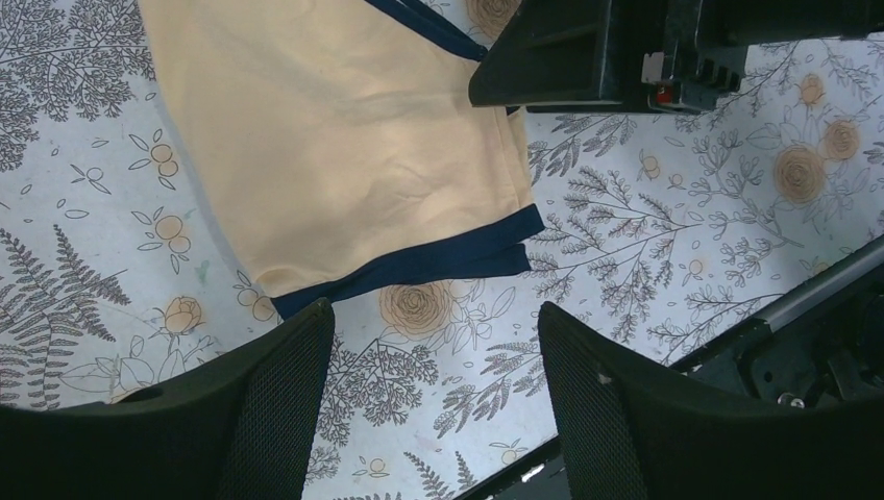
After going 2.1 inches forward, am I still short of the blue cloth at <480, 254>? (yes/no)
yes
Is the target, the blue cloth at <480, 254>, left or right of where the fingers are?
right
